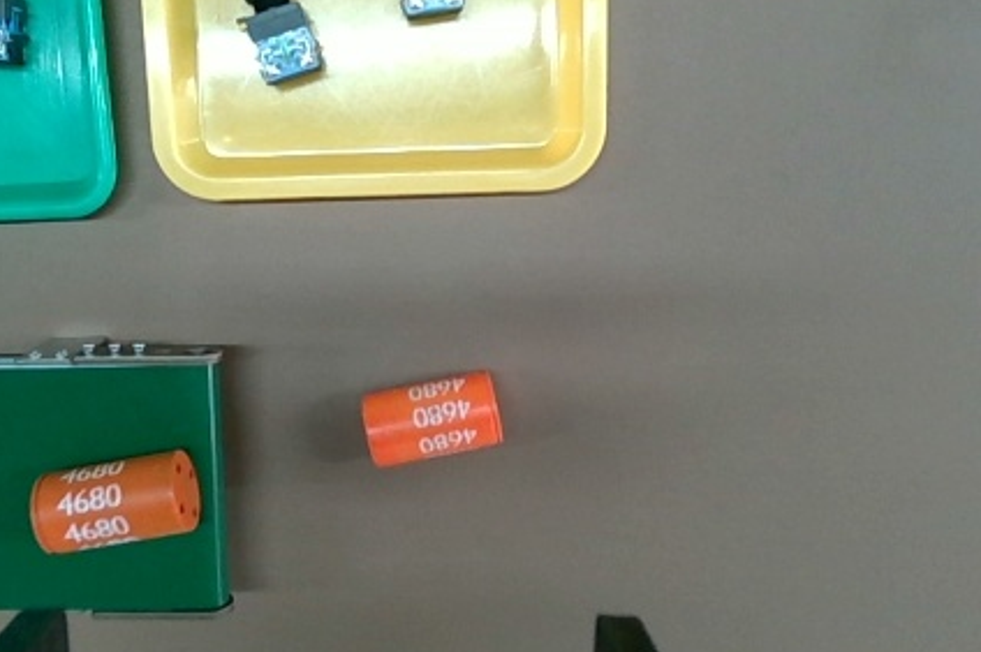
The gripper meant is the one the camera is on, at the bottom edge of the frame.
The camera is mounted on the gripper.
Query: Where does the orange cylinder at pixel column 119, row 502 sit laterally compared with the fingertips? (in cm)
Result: Roughly 14.2 cm to the left.
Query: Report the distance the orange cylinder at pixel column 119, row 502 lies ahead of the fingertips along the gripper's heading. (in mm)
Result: Something like 327 mm.
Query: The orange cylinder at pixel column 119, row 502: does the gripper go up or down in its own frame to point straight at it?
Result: Shift down.
